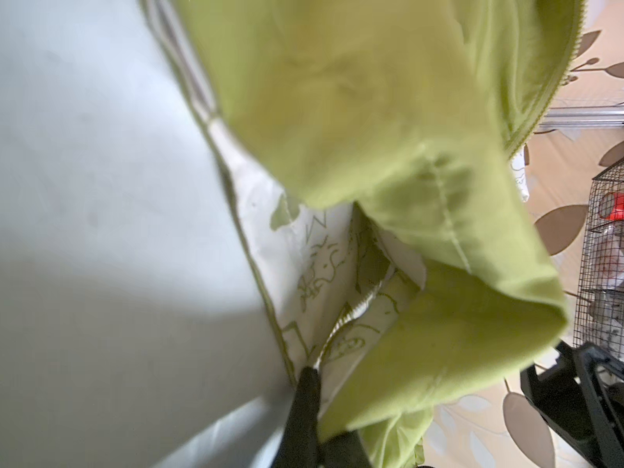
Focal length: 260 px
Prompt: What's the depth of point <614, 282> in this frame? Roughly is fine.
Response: about 45 cm

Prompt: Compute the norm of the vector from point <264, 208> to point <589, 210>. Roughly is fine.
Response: about 82 cm

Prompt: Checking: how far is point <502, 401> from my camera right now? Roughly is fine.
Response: about 60 cm

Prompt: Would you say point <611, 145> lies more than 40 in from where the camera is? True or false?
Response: false

